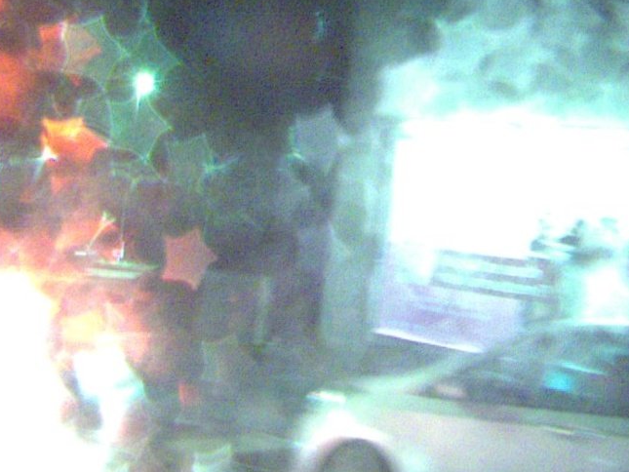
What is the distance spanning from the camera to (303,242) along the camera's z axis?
18068mm

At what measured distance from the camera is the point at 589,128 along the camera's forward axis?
1117 centimetres

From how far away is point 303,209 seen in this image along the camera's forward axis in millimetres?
20031

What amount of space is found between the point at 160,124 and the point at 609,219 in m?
21.9

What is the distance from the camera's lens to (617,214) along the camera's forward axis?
11.0 m

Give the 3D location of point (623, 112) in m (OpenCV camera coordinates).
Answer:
(3.59, -1.37, 11.13)

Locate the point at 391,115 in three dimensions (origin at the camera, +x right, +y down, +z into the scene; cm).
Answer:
(103, -153, 1278)

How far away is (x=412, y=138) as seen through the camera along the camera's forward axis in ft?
40.8

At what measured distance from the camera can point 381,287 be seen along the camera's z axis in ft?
40.7

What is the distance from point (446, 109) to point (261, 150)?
2061 cm

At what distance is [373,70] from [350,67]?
0.34 meters

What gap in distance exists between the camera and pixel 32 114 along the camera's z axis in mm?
63534

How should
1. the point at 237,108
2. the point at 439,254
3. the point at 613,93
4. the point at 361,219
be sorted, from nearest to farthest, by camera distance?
the point at 613,93, the point at 439,254, the point at 361,219, the point at 237,108

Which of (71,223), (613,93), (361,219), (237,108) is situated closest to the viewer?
(613,93)

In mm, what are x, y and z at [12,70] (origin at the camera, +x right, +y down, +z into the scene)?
(-19338, -10133, 62537)

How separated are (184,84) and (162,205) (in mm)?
44611

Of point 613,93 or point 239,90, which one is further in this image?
point 239,90

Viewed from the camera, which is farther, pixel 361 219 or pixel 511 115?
pixel 361 219

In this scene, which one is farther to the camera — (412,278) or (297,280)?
(297,280)

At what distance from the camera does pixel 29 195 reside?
218 ft

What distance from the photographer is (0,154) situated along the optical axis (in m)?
63.0

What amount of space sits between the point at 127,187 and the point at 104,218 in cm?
744

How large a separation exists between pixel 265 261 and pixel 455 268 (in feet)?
21.4
